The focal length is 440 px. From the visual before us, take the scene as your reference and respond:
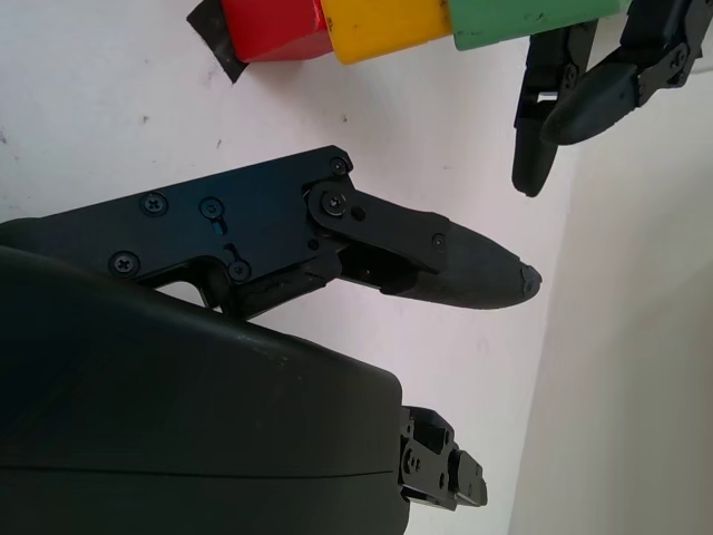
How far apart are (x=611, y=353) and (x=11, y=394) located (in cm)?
81.8

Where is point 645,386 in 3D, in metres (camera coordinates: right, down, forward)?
(0.438, 0.184, 0.680)

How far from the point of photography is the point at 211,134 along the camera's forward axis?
0.598ft

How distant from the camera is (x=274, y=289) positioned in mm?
85

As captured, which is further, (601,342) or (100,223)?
(601,342)

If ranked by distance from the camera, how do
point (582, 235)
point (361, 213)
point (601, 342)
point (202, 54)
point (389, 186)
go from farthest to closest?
point (582, 235), point (601, 342), point (389, 186), point (202, 54), point (361, 213)

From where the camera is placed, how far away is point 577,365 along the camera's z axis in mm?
719

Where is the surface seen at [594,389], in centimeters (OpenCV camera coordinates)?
(36.3, 19.2, 69.1)

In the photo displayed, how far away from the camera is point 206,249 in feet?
0.251

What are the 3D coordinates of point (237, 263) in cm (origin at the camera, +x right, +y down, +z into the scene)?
(-2.3, -0.1, 7.9)

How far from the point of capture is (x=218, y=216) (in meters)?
0.079

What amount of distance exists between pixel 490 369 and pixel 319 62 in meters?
0.353

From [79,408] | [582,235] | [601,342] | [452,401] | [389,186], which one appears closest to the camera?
[79,408]

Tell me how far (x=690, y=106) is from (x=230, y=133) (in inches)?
50.51

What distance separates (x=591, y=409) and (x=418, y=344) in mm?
484

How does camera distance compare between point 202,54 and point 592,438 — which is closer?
point 202,54

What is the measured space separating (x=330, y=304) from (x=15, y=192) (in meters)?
0.155

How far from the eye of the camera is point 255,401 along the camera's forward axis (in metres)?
0.067

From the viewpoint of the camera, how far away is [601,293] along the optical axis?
2.595ft

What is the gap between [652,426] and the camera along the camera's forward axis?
0.645 meters

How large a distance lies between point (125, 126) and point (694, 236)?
99.4 centimetres

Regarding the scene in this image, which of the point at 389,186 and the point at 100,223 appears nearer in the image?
the point at 100,223

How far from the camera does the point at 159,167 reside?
0.164 meters
